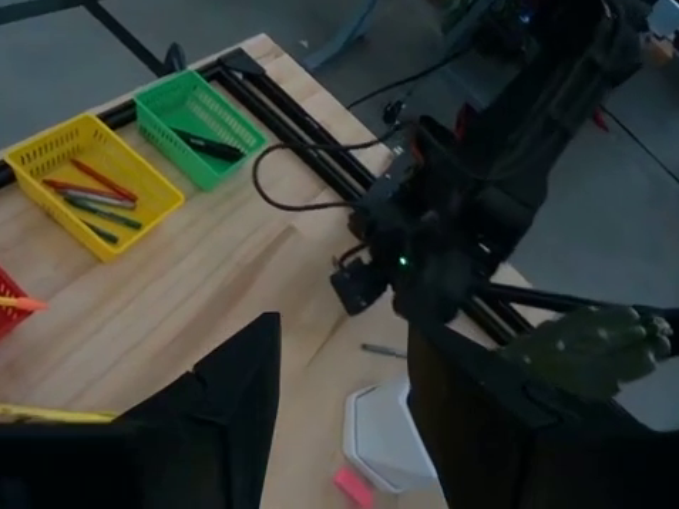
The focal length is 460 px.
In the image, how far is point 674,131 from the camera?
15.265 ft

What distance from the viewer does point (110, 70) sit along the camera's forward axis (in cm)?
168.0

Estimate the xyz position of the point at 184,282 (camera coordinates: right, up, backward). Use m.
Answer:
(-0.184, -0.033, -0.534)

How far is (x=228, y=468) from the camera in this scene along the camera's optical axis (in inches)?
2.37

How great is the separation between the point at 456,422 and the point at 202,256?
52.0 centimetres

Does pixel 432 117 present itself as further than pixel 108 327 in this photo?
Yes

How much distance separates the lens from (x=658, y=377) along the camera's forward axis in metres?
2.552

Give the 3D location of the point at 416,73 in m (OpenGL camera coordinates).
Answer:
(0.455, 1.089, -2.803)

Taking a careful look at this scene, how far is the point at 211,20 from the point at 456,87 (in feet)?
4.855

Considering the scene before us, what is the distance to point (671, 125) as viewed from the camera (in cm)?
470.0

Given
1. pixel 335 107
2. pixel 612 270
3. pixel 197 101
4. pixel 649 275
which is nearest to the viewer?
pixel 197 101

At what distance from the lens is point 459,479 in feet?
0.263

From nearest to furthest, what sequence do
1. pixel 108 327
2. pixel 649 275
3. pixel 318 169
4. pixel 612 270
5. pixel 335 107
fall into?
pixel 108 327, pixel 318 169, pixel 335 107, pixel 612 270, pixel 649 275

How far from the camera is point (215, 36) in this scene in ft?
6.994

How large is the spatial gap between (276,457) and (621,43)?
0.541 meters

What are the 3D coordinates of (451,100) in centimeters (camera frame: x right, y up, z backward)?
(64.7, 89.8, -272.8)

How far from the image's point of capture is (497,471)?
0.223 ft

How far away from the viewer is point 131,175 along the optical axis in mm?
536

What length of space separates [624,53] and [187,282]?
0.511 metres

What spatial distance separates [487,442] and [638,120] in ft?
16.834

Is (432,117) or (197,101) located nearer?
(197,101)

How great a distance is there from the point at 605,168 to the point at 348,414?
3710mm

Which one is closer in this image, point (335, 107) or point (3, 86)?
point (335, 107)
